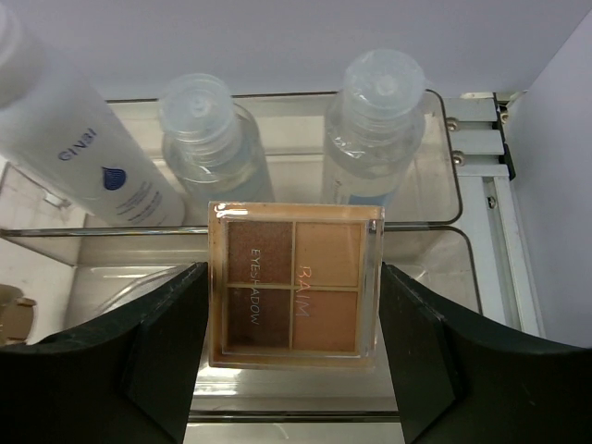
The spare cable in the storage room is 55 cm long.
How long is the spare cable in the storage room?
The spare cable in the storage room is 55 cm long.

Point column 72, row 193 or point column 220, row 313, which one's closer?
Point column 220, row 313.

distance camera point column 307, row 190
245 mm.

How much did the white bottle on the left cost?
I can't tell what the white bottle cost just by looking at it.

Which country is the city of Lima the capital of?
Lima is the capital of Peru.

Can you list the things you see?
I see an eyeshadow palette, a white bottle with a dark blue drop on it, two clear bottles with translucent caps, clear plastic trays, and some metal hardware on the right.

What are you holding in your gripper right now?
I'm holding a small square eyeshadow palette between my two black fingers.

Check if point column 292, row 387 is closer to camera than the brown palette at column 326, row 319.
No.

